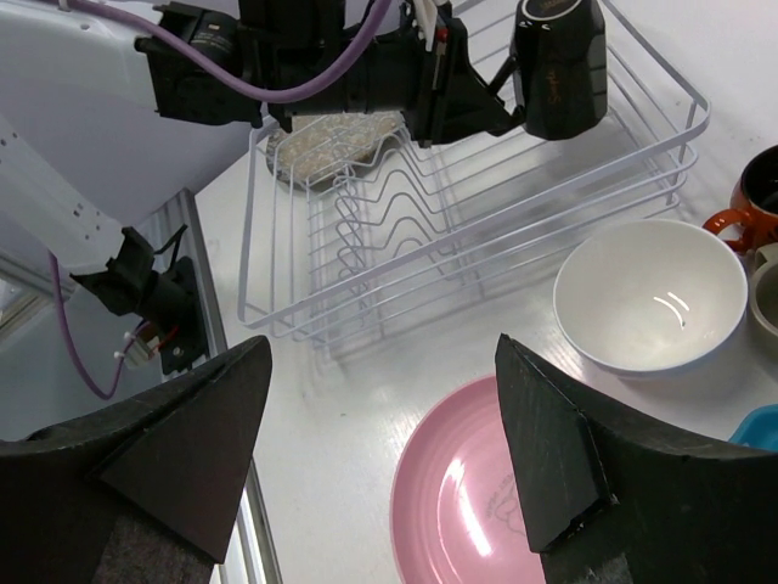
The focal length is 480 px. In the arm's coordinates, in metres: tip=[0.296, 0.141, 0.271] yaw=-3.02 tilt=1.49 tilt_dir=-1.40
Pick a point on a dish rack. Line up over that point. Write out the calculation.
Dish rack: at (373, 240)
Going straight down, the gripper lands at: (558, 501)
Error right in the image ~ -0.162 m
Error up in the image ~ 0.300 m
Image right, in the arm's axes = (cos(yaw), sin(yaw)) = (cos(-3.02), sin(-3.02)) = (-0.993, -0.121)
Image up, in the arm's axes = (-sin(yaw), cos(yaw)) = (0.121, -0.993)
Move = error right * image right + error up * image up = -0.162 * (-0.993, -0.121) + 0.300 * (0.121, -0.993) = (0.197, -0.278) m
Target = tip + move = (0.296, 0.141) + (0.197, -0.278) = (0.493, -0.137) m
Distance to move = sqrt(0.197**2 + (-0.278)**2) = 0.341 m
Lined up before the move (within 0.02 m)? 0.341 >= 0.02, so no
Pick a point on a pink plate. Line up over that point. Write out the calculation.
Pink plate: at (457, 526)
Going straight down, the gripper lands at: (558, 501)
Error right in the image ~ -0.077 m
Error up in the image ~ -0.012 m
Image right, in the arm's axes = (cos(yaw), sin(yaw)) = (cos(-3.02), sin(-3.02)) = (-0.993, -0.121)
Image up, in the arm's axes = (-sin(yaw), cos(yaw)) = (0.121, -0.993)
Move = error right * image right + error up * image up = -0.077 * (-0.993, -0.121) + (-0.012) * (0.121, -0.993) = (0.075, 0.021) m
Target = tip + move = (0.296, 0.141) + (0.075, 0.021) = (0.371, 0.162) m
Distance to move = sqrt(0.075**2 + 0.021**2) = 0.078 m
Lined up before the move (within 0.02 m)? 0.078 >= 0.02, so no
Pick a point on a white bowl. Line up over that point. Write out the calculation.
White bowl: at (652, 292)
Going straight down, the gripper lands at: (558, 501)
Error right in the image ~ 0.099 m
Error up in the image ~ 0.136 m
Image right, in the arm's axes = (cos(yaw), sin(yaw)) = (cos(-3.02), sin(-3.02)) = (-0.993, -0.121)
Image up, in the arm's axes = (-sin(yaw), cos(yaw)) = (0.121, -0.993)
Move = error right * image right + error up * image up = 0.099 * (-0.993, -0.121) + 0.136 * (0.121, -0.993) = (-0.082, -0.147) m
Target = tip + move = (0.296, 0.141) + (-0.082, -0.147) = (0.214, -0.006) m
Distance to move = sqrt((-0.082)**2 + (-0.147)**2) = 0.168 m
Lined up before the move (within 0.02 m)? 0.168 >= 0.02, so no
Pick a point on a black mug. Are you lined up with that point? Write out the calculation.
Black mug: at (557, 48)
Going straight down, the gripper lands at: (558, 501)
Error right in the image ~ 0.082 m
Error up in the image ~ 0.299 m
Image right, in the arm's axes = (cos(yaw), sin(yaw)) = (cos(-3.02), sin(-3.02)) = (-0.993, -0.121)
Image up, in the arm's axes = (-sin(yaw), cos(yaw)) = (0.121, -0.993)
Move = error right * image right + error up * image up = 0.082 * (-0.993, -0.121) + 0.299 * (0.121, -0.993) = (-0.045, -0.307) m
Target = tip + move = (0.296, 0.141) + (-0.045, -0.307) = (0.251, -0.166) m
Distance to move = sqrt((-0.045)**2 + (-0.307)**2) = 0.310 m
Lined up (within 0.02 m)? 0.310 >= 0.02, so no
